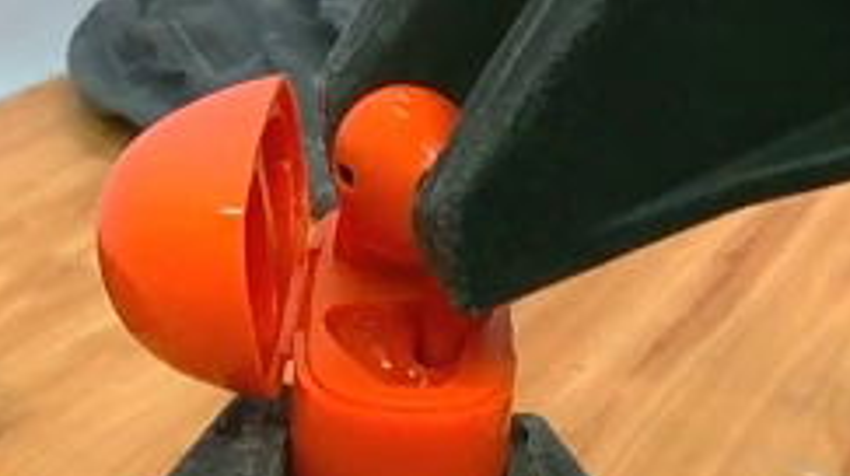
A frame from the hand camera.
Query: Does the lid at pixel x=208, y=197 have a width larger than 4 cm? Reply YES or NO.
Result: NO
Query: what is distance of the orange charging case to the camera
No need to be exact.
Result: Approximately 12 cm
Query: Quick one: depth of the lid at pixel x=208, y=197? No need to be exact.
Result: Approximately 12 cm
